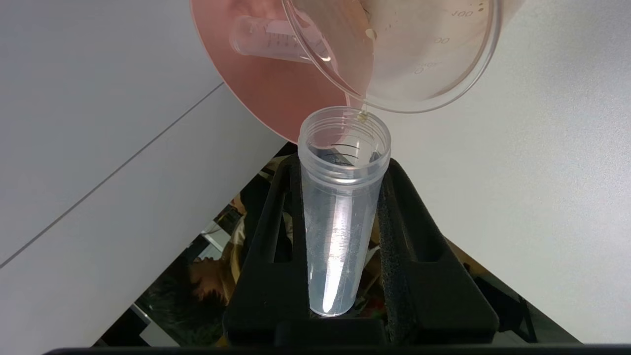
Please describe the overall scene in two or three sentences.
A black gripper holds an open, clear plastic tube beside a pale work surface. Near the top of the view are a pink bowl with another clear tube in it and a transparent round container with markings. A cluttered background, including what appears to be a person with dark hair, is visible at the bottom.
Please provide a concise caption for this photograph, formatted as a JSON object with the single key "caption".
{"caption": "A black gripper holds a clear plastic tube near a transparent round container and a pink bowl."}
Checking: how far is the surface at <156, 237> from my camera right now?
0.546 metres
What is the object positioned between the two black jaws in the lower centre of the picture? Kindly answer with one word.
Tube
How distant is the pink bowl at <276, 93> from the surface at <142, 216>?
0.314 metres
